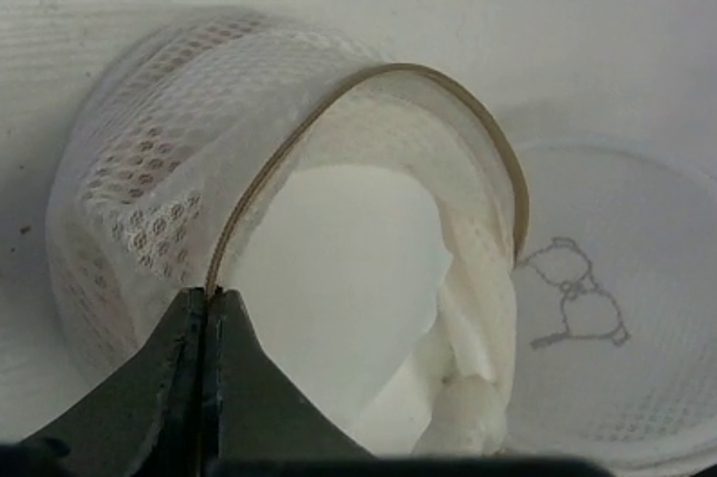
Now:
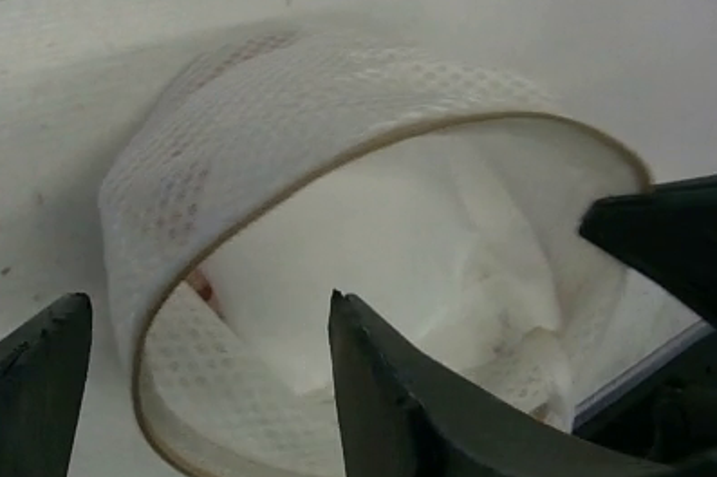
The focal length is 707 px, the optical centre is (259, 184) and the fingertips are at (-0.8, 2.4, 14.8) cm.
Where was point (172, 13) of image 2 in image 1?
out of view
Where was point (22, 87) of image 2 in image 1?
[72, 26]
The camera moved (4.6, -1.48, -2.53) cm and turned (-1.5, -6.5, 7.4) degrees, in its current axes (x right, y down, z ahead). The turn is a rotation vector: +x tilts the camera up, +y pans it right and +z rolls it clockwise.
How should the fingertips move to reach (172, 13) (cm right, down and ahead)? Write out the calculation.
Same point in image 1: out of view, so can't triangulate
Depth ≈ 29.2 cm
Right of the camera = (x - centre x) * depth / focal length = (172 - 259) * 29.2 / 707 = -3.6 cm
Down from the camera = (y - centre y) * depth / focal length = (13 - 184) * 29.2 / 707 = -7.1 cm
Offset = (right, down, depth) - fingertips = (-3.6, -7.1, 29.2) - (-0.8, 2.4, 14.8) = (-2.8, -9.5, 14.4) cm
Between the fingers? no
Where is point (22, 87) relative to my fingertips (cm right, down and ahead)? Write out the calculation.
Same point in image 1: (72, 26)
Lens distortion: small
Corrected for the turn = (72, 26) rotated by (1.5, 6.5, -7.4) degrees = (135, 31)
Disparity in x = 135 - 22 = 113 px
Pixels from centre = 135 - 259 = -124 px
Depth = (focal length * move right - pixels from centre * move ahead) / disparity = (707 * 4.6 - (-124) * (-2.53)) / 113 = (3252.2 - 313.72) / 113 = 2938.48 / 113 = 26.0 cm
Right of the camera = (x - centre x) * depth / focal length = (22 - 259) * 26.0 / 707 = -8.7 cm
Down from the camera = (y - centre y) * depth / focal length = (87 - 184) * 26.0 / 707 = -3.6 cm
Offset = (right, down, depth) - fingertips = (-8.7, -3.6, 26.0) - (-0.8, 2.4, 14.8) = (-7.9, -6.0, 11.2) cm
Between the fingers? no
